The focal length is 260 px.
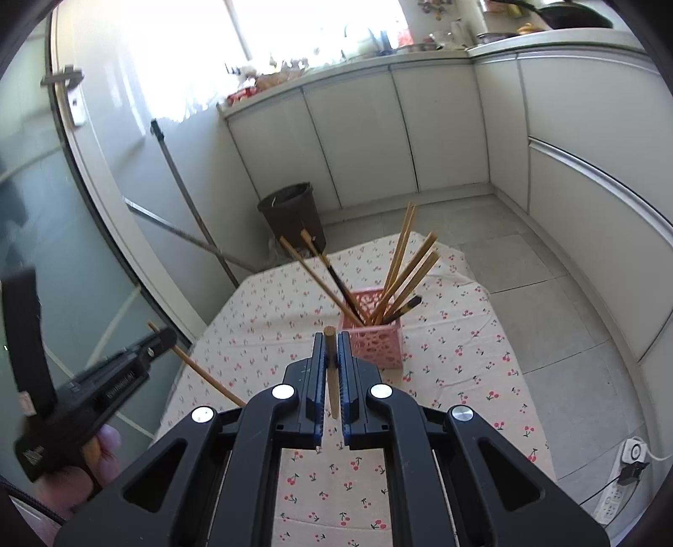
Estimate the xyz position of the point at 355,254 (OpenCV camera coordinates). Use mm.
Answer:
(55, -54, 605)

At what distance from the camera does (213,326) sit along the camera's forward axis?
1.877 feet

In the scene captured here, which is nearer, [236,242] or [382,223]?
[236,242]

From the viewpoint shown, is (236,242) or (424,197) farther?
(424,197)

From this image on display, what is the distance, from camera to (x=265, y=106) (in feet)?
3.203

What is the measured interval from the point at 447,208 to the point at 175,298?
1211mm

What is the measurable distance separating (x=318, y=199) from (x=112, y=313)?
3.537 ft

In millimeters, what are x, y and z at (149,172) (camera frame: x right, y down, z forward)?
(-546, -317, 590)

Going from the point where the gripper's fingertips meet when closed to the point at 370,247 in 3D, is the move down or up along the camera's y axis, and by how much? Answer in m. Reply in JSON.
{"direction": "up", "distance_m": 0.110}

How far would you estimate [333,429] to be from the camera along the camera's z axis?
30.8 cm

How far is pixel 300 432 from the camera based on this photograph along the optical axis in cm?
6.4

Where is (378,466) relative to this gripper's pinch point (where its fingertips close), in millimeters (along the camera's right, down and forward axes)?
(55, 191, 121)

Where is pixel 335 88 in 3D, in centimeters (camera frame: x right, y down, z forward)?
(1.3, -82.6, 91.0)

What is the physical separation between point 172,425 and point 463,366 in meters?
0.513

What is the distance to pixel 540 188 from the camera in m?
0.659

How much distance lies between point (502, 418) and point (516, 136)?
0.981 meters

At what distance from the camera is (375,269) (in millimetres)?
538

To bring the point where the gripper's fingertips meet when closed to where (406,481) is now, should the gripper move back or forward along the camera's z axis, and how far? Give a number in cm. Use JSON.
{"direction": "back", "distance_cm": 8.8}

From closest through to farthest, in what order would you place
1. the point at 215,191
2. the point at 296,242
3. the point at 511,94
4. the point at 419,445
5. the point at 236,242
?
the point at 419,445 → the point at 511,94 → the point at 215,191 → the point at 236,242 → the point at 296,242

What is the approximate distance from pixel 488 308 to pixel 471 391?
0.160 m

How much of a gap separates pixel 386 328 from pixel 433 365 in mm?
114

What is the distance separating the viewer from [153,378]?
442 mm

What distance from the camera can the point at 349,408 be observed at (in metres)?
0.072

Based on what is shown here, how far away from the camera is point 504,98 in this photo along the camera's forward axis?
0.649 metres

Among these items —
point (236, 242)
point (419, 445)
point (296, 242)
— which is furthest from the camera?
point (296, 242)

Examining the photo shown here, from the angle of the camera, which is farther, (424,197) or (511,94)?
(424,197)

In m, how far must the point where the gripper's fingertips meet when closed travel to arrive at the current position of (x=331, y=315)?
0.347
